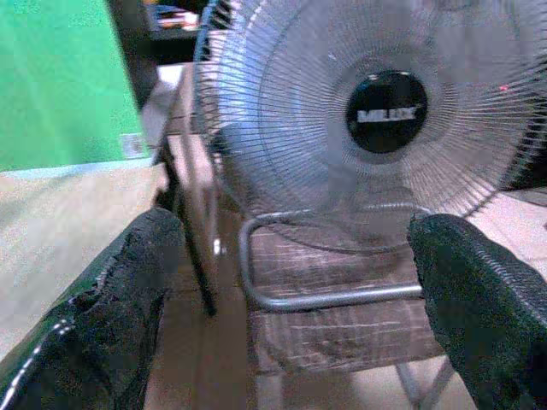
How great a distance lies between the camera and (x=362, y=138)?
0.396 m

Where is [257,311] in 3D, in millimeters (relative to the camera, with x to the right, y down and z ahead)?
(-23, 169, 530)

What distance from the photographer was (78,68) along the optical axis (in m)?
0.320

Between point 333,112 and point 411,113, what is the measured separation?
8.5cm

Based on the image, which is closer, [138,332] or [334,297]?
[138,332]

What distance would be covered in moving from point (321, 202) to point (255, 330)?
0.223 meters

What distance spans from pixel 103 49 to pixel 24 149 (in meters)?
0.147

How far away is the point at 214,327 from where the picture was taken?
0.899 m

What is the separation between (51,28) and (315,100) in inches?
10.14

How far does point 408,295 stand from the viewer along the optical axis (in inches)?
20.99

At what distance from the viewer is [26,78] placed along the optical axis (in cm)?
32.1

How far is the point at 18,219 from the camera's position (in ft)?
1.055

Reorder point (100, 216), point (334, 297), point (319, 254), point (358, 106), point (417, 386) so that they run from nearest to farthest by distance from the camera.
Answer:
point (100, 216) → point (358, 106) → point (334, 297) → point (319, 254) → point (417, 386)

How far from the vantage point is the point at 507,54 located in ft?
1.212

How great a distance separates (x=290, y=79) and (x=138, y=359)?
1.159ft

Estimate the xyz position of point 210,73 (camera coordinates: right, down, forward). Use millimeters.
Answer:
(-71, -147, 397)

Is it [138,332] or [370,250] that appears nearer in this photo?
[138,332]

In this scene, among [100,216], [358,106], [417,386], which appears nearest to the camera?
[100,216]

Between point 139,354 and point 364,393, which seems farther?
point 364,393

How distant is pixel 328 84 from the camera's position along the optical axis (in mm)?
374

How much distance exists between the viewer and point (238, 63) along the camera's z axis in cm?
37.9

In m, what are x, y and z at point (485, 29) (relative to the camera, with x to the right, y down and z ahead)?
(0.222, -0.179, 0.358)

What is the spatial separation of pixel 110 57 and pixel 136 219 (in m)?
0.290
